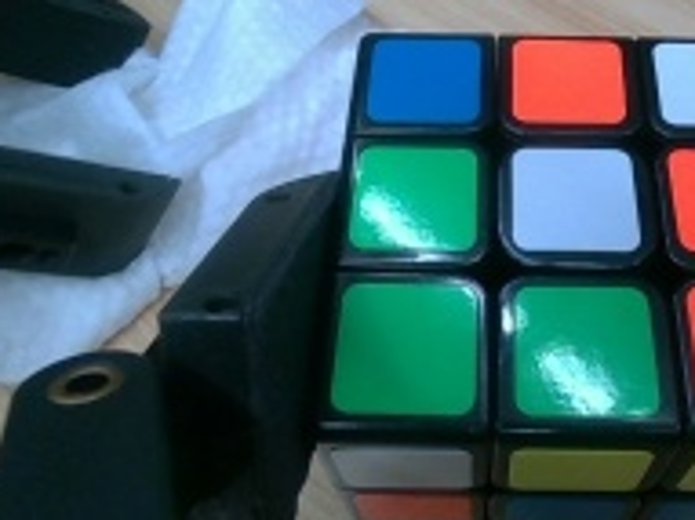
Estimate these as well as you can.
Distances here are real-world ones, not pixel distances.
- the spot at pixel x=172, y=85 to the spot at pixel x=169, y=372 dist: 12.1 centimetres
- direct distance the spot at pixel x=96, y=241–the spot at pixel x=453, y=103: 9.1 centimetres
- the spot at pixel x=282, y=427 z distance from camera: 7.2 centimetres
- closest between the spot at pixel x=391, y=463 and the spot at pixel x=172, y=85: the spot at pixel x=391, y=463
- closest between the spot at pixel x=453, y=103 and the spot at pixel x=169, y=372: the spot at pixel x=169, y=372
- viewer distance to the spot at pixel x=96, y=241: 15.9 centimetres
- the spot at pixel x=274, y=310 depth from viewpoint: 6.7 centimetres
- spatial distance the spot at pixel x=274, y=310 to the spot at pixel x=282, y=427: 1.2 centimetres
